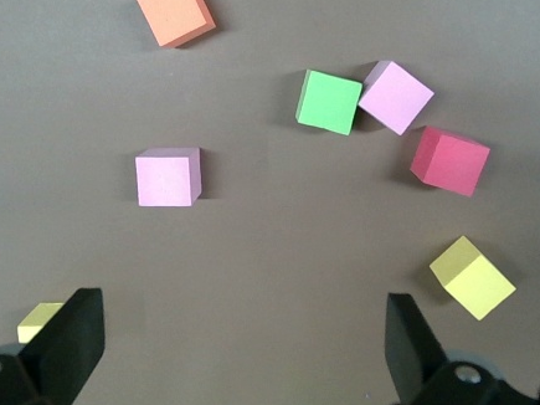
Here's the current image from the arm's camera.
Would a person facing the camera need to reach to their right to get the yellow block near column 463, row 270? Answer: no
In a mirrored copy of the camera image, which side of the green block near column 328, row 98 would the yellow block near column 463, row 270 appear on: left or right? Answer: left
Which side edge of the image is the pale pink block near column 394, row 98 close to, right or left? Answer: right
